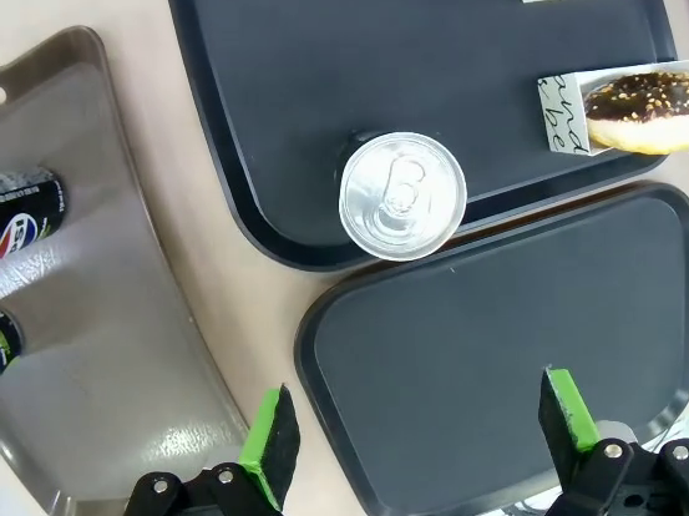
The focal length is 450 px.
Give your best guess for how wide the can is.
roughly 51mm
